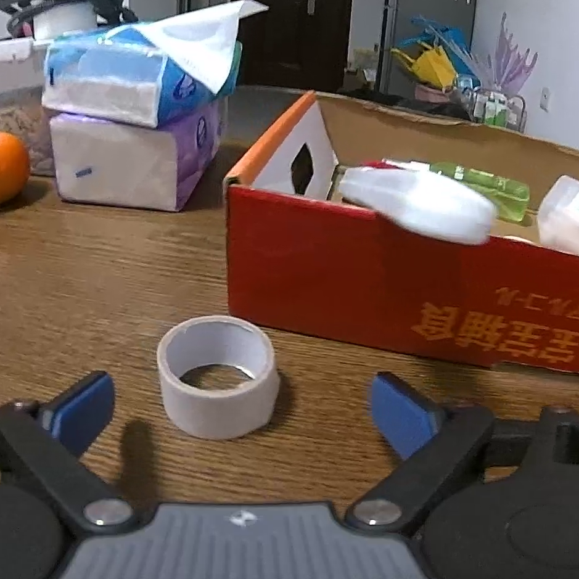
### Verify: width of the grey tape roll located at (235, 412) > 8cm? Answer yes or no.
no

### How far into the scene is the box located at (317, 265), counting from the camera in centimeters? Tell me briefly.
Roughly 19.0cm from the viewpoint.

